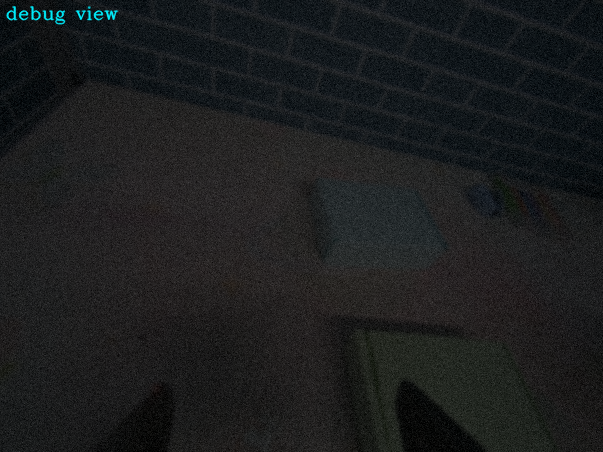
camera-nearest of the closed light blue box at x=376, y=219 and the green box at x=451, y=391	The green box.
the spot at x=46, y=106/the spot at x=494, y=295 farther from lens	The spot at x=46, y=106.
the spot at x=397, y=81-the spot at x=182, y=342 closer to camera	The spot at x=182, y=342.
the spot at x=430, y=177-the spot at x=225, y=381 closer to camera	The spot at x=225, y=381.
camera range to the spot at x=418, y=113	54.3 centimeters.
